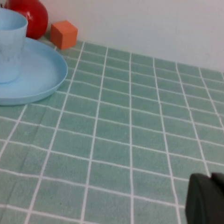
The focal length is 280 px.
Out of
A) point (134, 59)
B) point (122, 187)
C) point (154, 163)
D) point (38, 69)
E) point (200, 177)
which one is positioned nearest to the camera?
point (200, 177)

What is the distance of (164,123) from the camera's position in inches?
16.89

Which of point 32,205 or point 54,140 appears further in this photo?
point 54,140

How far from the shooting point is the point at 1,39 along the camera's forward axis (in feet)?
1.121

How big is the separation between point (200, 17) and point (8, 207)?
19.03 inches

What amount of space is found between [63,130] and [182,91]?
260 millimetres

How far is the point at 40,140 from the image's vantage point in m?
0.335

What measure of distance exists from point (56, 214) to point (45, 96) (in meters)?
0.178

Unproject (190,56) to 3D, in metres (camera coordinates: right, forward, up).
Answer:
(0.165, 0.613, 0.117)

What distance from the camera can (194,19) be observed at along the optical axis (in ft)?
1.841

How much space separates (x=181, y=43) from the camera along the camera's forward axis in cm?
59.4

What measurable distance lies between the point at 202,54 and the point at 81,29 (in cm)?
25.8

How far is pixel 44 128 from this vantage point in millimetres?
352

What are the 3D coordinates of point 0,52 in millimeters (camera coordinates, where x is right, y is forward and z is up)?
(-142, 355, 77)

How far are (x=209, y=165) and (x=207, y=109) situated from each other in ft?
0.465

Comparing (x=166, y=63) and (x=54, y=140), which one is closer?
(x=54, y=140)

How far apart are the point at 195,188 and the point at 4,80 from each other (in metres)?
0.350

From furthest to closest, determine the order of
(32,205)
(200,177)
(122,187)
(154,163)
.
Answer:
(154,163) → (122,187) → (32,205) → (200,177)

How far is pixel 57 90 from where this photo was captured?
427 millimetres

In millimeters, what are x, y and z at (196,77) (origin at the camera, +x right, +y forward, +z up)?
(169, 585, 69)

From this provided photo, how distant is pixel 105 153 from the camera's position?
34.7cm

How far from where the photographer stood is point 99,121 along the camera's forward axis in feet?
1.286

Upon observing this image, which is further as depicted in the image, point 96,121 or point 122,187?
point 96,121
